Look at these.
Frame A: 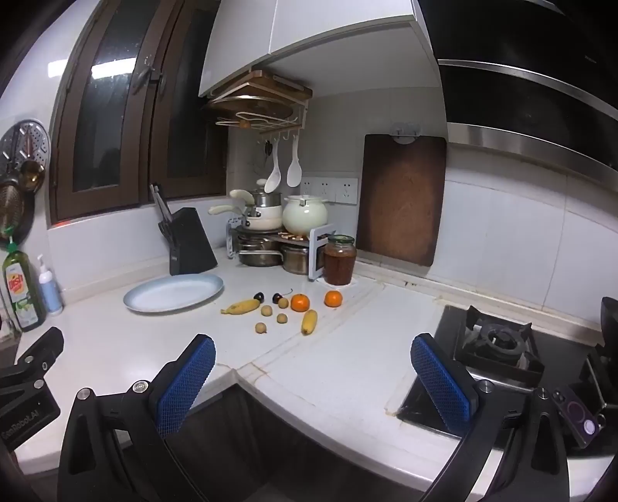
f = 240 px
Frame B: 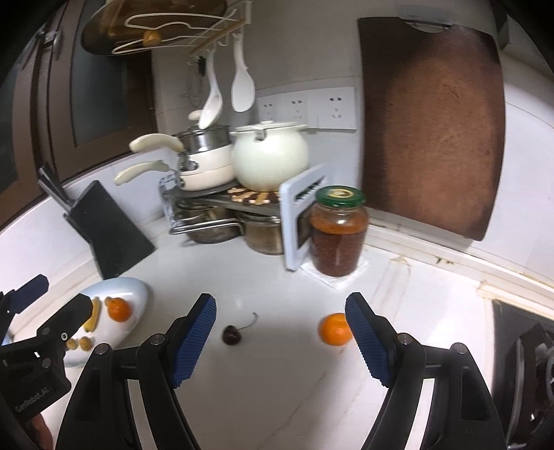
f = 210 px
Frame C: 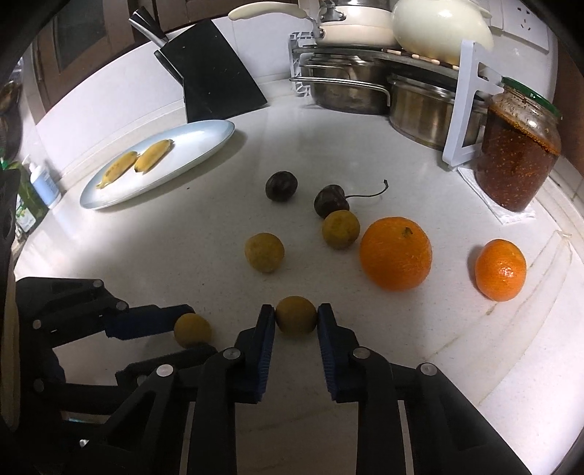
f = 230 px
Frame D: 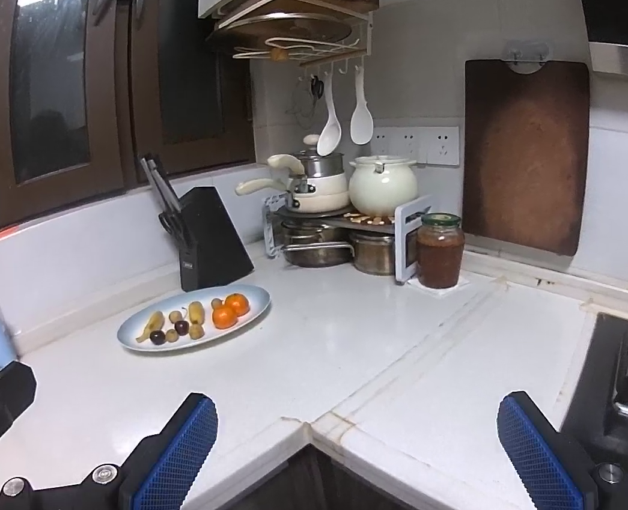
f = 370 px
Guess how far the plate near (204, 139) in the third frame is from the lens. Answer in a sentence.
As far as I can tell, the plate near (204, 139) in the third frame is 31.7 centimetres from the camera.
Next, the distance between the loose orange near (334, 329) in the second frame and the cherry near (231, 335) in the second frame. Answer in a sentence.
distance from the loose orange near (334, 329) in the second frame to the cherry near (231, 335) in the second frame is roughly 13.7 centimetres
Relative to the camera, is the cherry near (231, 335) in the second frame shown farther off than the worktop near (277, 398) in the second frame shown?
yes
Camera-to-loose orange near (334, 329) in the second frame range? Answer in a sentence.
The loose orange near (334, 329) in the second frame appears at a camera distance of 24.9 centimetres.
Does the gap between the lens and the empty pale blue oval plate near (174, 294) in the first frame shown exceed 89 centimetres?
no
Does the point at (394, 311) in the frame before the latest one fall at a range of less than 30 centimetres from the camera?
yes
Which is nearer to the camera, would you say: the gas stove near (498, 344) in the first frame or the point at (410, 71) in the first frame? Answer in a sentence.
Of the gas stove near (498, 344) in the first frame and the point at (410, 71) in the first frame, the shallower in depth is the gas stove near (498, 344) in the first frame.
